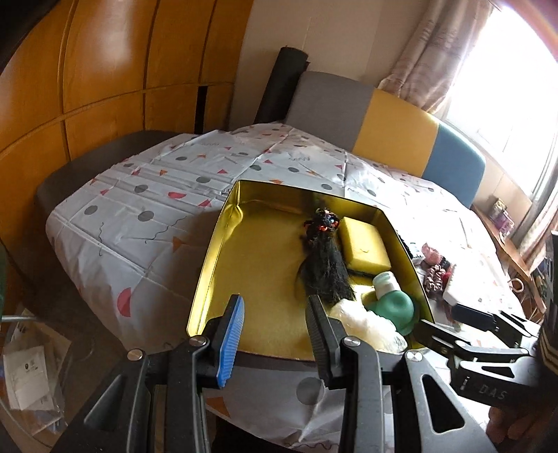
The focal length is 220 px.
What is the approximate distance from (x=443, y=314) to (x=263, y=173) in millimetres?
494

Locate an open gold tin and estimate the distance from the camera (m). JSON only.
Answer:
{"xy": [223, 278], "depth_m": 0.262}

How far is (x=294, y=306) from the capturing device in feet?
0.830

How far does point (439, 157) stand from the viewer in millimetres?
774

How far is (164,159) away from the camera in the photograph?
1.545 feet

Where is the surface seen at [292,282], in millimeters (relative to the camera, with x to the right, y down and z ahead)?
(24, 52, 278)

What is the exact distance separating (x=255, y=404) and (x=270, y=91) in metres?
1.304

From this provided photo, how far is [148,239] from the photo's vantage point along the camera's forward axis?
0.280 metres

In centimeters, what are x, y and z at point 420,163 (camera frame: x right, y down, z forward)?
(72.6, -39.9, 83.0)

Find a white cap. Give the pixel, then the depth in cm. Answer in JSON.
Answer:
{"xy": [385, 283], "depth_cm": 26.1}

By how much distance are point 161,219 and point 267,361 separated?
269mm

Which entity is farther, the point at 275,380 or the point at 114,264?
the point at 114,264

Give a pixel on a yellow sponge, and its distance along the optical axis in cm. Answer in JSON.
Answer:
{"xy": [364, 244], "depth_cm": 31.0}

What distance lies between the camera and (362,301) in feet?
0.897

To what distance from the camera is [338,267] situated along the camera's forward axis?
0.265 meters

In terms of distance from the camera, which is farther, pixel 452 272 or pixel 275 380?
pixel 452 272

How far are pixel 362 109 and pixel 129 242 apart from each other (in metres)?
1.077

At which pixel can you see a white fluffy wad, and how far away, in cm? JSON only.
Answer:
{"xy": [366, 327], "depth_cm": 19.6}

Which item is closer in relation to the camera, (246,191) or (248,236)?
(248,236)

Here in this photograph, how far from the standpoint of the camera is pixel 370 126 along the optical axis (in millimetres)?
852

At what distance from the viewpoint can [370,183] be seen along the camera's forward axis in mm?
607
